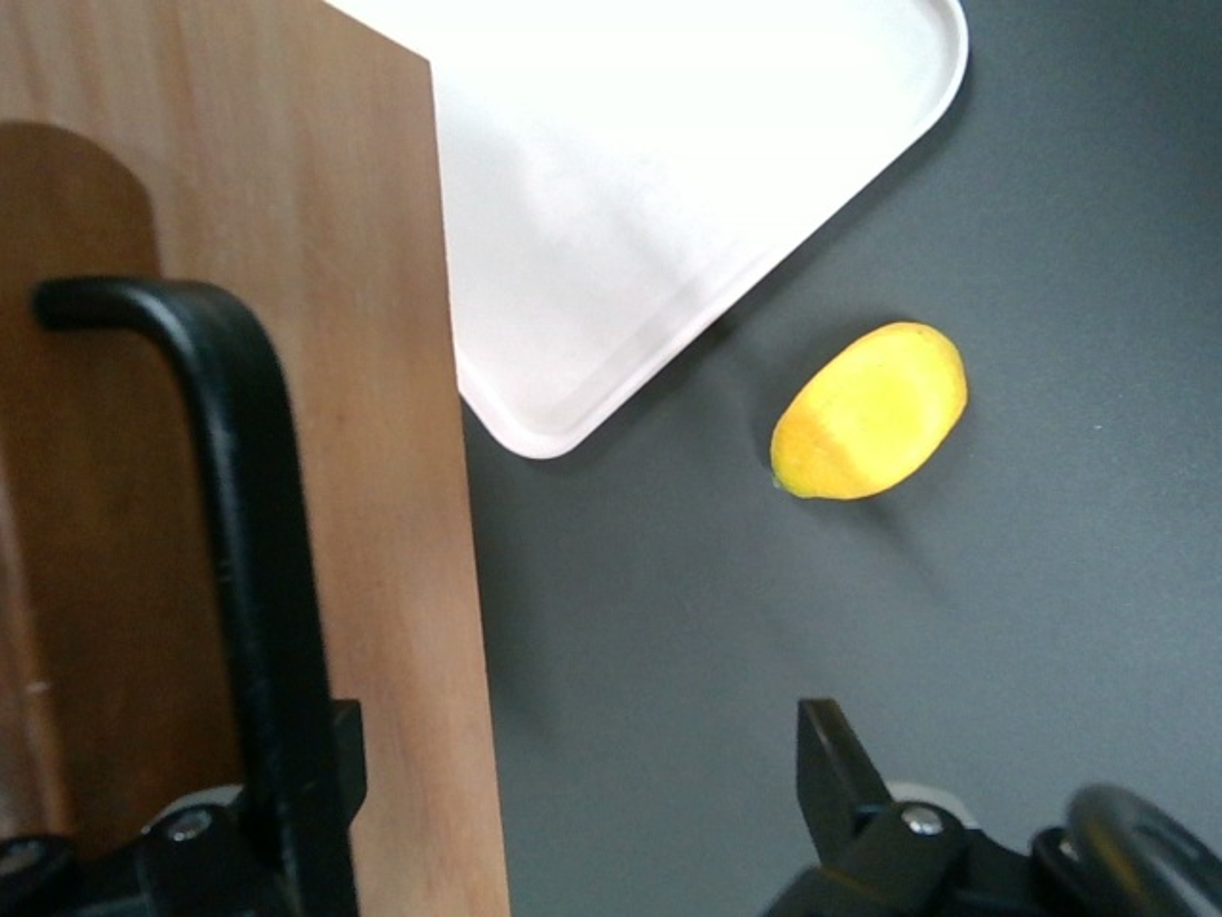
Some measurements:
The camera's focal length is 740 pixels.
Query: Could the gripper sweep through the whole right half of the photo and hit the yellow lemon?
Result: yes
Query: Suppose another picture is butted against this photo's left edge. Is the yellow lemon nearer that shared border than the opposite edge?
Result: no
